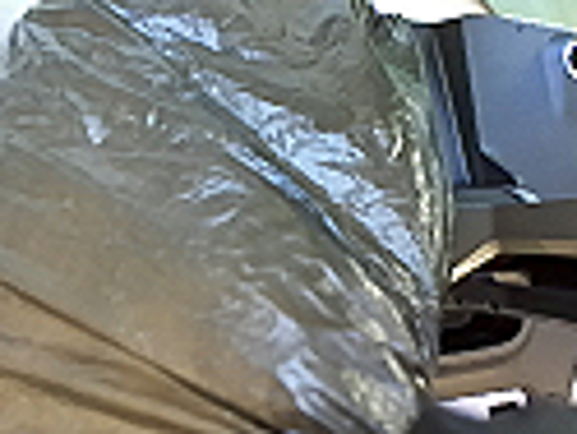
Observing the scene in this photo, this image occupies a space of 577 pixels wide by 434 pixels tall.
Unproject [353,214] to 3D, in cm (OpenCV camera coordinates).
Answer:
(2.1, -0.1, 13.8)

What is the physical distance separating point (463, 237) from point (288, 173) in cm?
19.2

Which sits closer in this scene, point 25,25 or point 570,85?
point 25,25

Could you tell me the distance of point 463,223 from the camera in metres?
0.289

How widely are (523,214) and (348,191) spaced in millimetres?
165

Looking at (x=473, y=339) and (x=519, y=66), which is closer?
(x=473, y=339)

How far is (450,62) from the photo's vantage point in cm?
55.0

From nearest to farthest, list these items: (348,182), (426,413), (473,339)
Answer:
(426,413) < (348,182) < (473,339)

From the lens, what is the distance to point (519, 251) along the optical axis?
257 mm

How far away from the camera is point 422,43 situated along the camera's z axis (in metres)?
0.552

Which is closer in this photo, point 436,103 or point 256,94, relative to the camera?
point 256,94

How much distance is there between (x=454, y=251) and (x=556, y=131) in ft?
1.252

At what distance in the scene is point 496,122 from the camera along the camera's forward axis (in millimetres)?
531

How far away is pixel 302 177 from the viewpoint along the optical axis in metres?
0.142

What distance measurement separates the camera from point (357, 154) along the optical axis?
148 mm

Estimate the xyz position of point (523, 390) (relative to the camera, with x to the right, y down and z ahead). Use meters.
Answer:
(0.270, 0.199, 0.476)

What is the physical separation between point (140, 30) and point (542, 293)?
0.262 metres

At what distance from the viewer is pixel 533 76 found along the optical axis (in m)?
0.554

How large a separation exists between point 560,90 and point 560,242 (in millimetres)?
441

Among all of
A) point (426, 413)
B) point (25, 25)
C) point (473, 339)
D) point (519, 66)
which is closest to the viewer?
point (426, 413)

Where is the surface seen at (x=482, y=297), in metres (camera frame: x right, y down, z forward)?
(0.135, 0.056, 0.290)

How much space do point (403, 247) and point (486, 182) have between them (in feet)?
1.400

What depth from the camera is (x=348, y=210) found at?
138 mm
